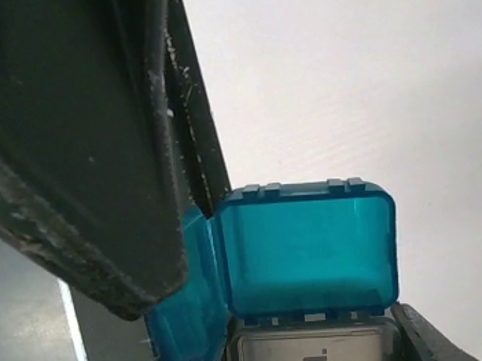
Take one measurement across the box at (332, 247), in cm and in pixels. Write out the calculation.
Real size ~ 3.9 cm
Endpoints: (217, 253), (395, 244)
Apparent size = sqrt((395 - 217)**2 + (253 - 244)**2) = 178 px
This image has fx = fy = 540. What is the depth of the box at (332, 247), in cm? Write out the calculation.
Depth = focal length * real size / apparent size = 540 * 3.9 / 178 = 11.8 cm
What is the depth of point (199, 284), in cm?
10.5
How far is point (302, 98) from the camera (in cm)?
36.2
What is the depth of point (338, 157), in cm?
35.5
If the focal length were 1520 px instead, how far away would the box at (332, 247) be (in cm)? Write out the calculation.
Depth = focal length * real size / apparent size = 1520 * 3.9 / 178 = 33.3 cm
